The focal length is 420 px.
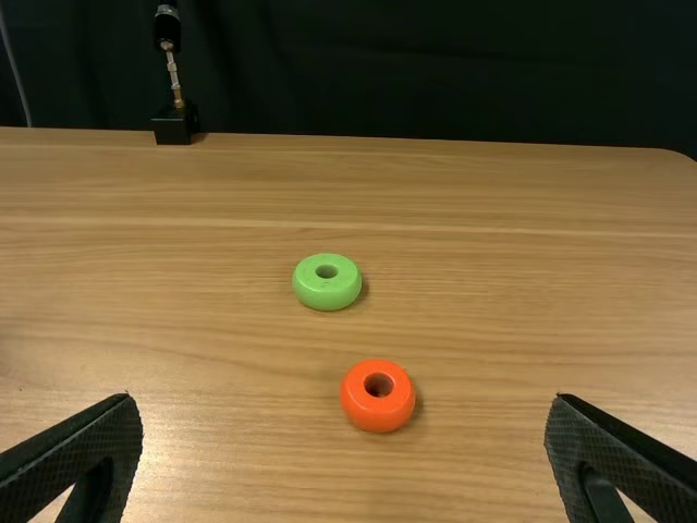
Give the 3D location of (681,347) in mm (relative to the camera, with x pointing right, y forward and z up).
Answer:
(242, 298, -60)

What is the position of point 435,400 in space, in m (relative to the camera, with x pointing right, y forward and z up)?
(0.057, 0.259, -0.084)

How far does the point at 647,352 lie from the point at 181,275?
1.165 ft

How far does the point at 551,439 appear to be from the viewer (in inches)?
3.63

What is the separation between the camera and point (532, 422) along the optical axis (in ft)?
0.82

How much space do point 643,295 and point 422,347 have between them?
19.9 cm

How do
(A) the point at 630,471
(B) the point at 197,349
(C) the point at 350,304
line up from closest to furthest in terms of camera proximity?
(A) the point at 630,471 < (B) the point at 197,349 < (C) the point at 350,304

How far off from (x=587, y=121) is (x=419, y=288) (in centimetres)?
51.5

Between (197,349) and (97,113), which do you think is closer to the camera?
(197,349)

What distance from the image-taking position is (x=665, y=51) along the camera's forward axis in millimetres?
596

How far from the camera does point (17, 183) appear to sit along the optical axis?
468mm

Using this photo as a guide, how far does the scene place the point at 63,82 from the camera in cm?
69.3

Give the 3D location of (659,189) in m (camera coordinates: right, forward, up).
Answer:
(0.376, 0.494, 0.088)

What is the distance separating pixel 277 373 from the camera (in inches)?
10.74

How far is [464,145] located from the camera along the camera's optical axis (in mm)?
582

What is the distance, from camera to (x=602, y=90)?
0.63 meters

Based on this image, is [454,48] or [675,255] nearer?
[675,255]

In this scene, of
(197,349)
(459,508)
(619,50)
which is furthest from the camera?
(619,50)

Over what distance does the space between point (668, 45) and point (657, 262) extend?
1.349 feet

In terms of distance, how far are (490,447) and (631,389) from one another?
0.11 m

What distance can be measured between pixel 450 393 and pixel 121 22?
70.5 cm

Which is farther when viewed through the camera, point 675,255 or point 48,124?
point 48,124

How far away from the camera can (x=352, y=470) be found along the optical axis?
0.734 ft
